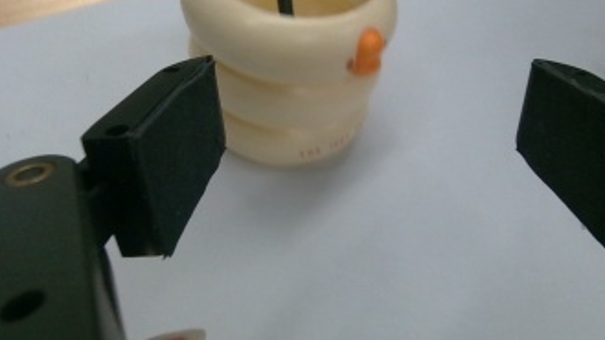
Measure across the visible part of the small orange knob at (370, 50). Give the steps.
True size ≈ 2.0 cm
Endpoints: (361, 74), (378, 32)
Size in pixels = √((378 − 361)² + (74 − 32)²) = 45 px
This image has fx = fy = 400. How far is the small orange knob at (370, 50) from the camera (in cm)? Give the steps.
Depth = focal length × true size ÷ size in pixels = 400 × 2.0 ÷ 45 = 17.8 cm
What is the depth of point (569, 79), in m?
0.088
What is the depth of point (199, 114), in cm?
9.1
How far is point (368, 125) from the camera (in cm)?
26.2
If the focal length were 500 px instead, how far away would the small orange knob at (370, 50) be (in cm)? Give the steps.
Depth = focal length × true size ÷ size in pixels = 500 × 2.0 ÷ 45 = 22.2 cm
